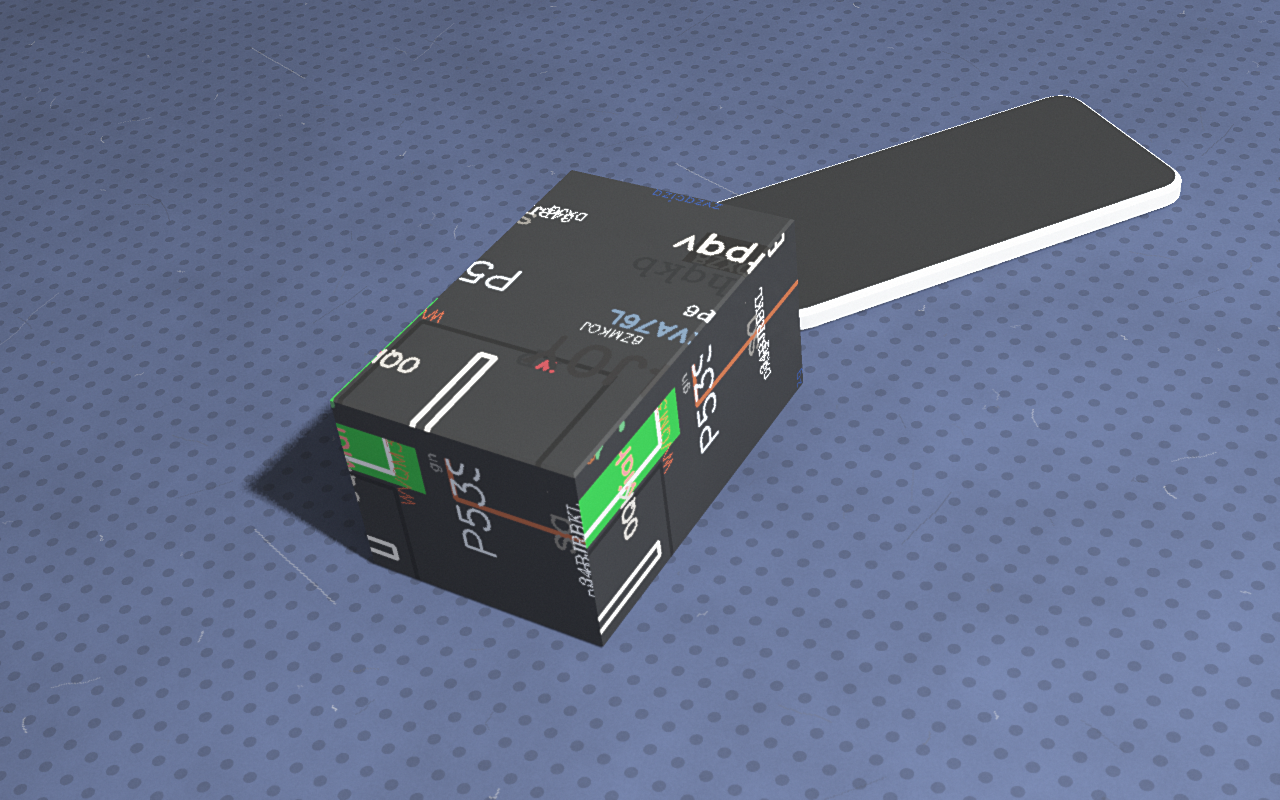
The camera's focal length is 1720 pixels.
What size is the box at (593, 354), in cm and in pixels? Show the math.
True size ≈ 13.6 cm
Endpoints: (423, 580), (710, 201)
Apparent size = √((710 − 423)² + (580 − 201)²) = 475 px
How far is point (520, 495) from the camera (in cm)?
42.8
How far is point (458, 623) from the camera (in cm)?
46.3
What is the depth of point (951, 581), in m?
0.456
